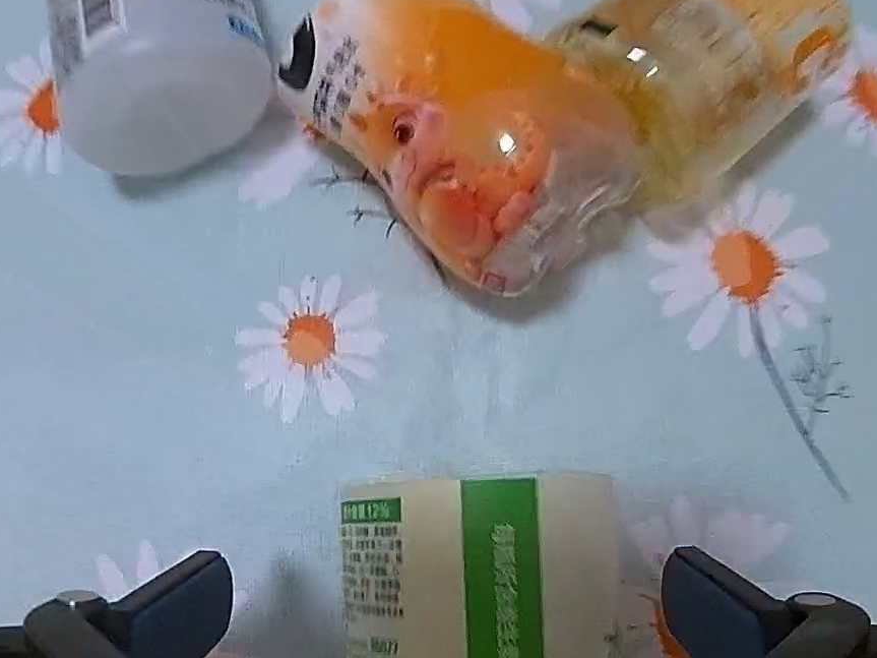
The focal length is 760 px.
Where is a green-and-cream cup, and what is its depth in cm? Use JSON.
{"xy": [481, 623], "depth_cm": 13.8}
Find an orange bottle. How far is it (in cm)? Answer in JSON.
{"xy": [464, 141], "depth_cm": 16.1}
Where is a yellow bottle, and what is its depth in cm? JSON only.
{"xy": [729, 54], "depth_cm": 16.8}
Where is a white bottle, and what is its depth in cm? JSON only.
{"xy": [155, 34], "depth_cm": 16.5}
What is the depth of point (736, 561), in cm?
20.2
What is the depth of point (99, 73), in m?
0.167
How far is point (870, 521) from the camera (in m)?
0.205
